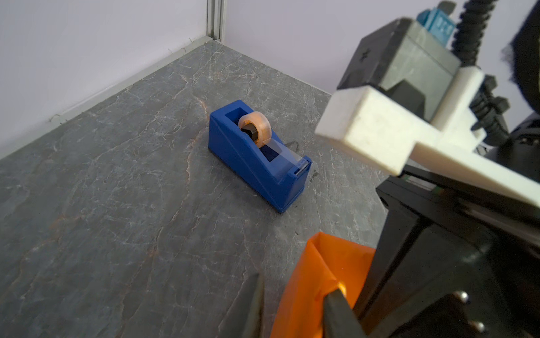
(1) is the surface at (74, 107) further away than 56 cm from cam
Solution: no
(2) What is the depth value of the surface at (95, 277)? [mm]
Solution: Somewhere near 233 mm.
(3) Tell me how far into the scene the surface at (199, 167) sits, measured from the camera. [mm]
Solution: It's roughly 333 mm from the lens.
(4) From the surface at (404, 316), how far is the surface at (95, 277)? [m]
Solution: Approximately 0.264 m.
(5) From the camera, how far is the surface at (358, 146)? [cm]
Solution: The depth is 7.2 cm.
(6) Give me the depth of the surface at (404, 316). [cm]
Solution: 10.1 cm or so.
